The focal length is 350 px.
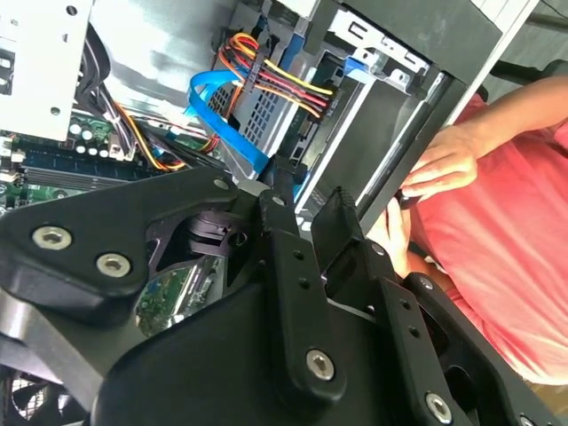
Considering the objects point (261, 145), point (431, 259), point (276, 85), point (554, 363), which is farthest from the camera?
point (431, 259)

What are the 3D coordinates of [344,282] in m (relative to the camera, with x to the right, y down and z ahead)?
(0.021, 0.024, 0.118)

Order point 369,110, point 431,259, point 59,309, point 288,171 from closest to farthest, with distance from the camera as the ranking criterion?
point 59,309 → point 288,171 → point 369,110 → point 431,259

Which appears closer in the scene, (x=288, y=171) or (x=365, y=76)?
(x=288, y=171)

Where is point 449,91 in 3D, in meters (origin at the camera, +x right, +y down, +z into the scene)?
(0.110, -0.079, 0.230)

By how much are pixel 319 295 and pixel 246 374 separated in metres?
0.025

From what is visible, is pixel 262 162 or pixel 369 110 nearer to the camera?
pixel 262 162

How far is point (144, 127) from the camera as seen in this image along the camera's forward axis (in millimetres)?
267

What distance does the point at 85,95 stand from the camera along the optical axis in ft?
0.715

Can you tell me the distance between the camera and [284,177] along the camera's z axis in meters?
0.141

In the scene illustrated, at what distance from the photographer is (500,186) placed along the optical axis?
65.5cm

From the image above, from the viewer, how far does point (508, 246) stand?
2.072 ft

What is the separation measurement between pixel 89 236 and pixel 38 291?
0.013 m

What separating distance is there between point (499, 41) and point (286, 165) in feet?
0.581

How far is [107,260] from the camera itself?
0.066 m

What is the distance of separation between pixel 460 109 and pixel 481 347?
51.7 centimetres

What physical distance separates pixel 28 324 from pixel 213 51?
27.1 cm

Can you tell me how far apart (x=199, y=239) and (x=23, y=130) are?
10.0 centimetres

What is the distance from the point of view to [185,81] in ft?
1.064

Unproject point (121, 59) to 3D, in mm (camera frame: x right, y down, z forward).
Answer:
(-134, -126, 290)

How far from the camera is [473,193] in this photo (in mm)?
685

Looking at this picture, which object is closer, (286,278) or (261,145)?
(286,278)

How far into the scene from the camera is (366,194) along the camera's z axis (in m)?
0.267
